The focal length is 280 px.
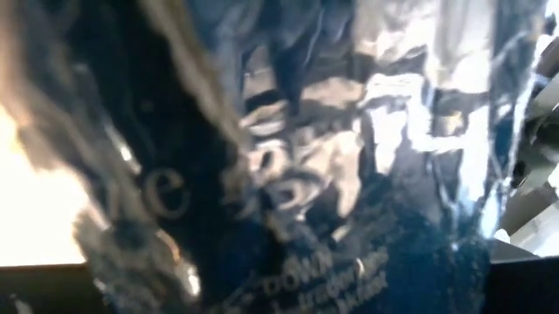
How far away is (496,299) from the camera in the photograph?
52 mm
